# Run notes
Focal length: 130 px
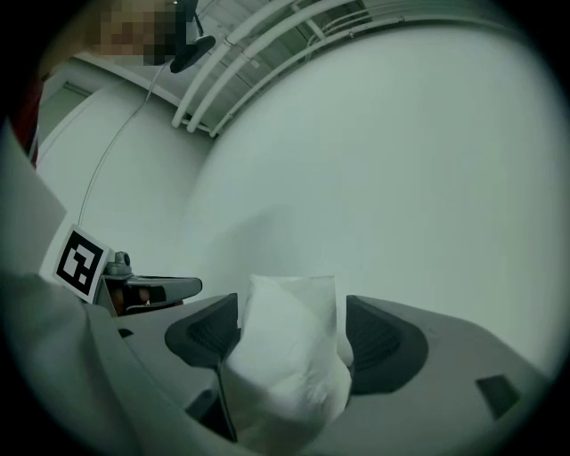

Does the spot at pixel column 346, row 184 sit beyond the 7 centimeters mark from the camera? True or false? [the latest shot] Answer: true
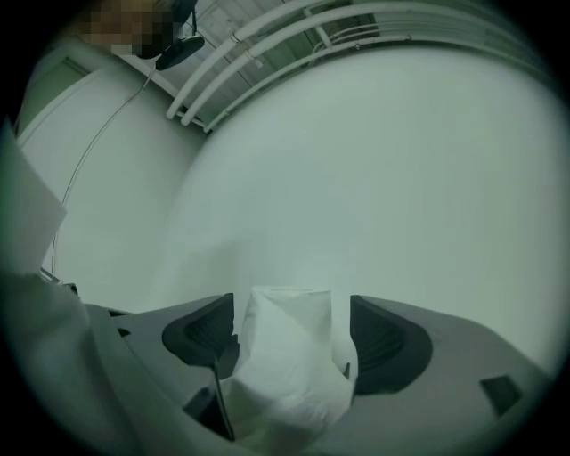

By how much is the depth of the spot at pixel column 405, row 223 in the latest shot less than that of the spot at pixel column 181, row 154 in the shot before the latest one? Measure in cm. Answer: 96.5 centimeters
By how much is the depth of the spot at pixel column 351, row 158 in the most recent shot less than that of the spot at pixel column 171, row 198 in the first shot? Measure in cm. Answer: 78.2 centimeters
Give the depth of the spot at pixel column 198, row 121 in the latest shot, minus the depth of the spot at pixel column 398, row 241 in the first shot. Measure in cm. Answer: 93.1 centimeters
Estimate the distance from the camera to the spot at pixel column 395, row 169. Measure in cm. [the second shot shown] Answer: roughly 15.2 centimeters
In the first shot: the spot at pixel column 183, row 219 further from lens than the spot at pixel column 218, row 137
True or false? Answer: false
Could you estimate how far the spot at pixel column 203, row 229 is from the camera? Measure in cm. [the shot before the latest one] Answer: roughly 48.4 centimeters
